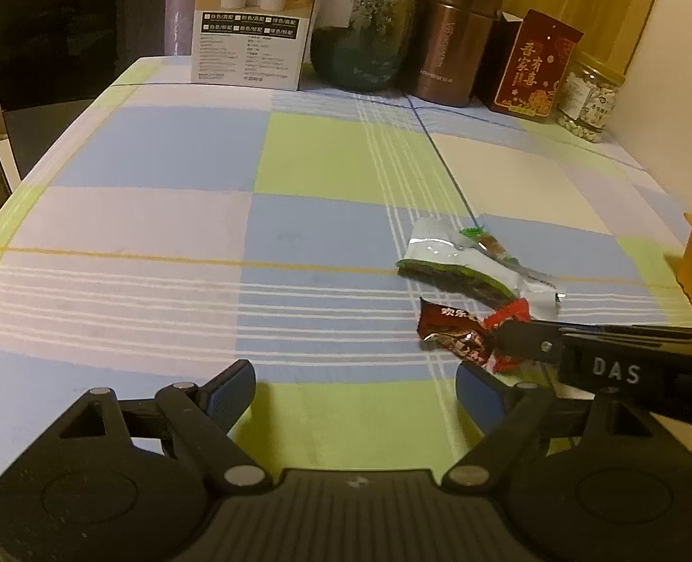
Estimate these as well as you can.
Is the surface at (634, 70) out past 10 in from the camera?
Yes
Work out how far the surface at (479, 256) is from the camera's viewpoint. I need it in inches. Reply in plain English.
The camera is separated from the surface at (479, 256) by 9.3 in.
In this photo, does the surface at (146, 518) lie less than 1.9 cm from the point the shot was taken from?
No
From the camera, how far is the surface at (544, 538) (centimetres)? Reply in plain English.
The surface at (544, 538) sits 4.2 cm from the camera.
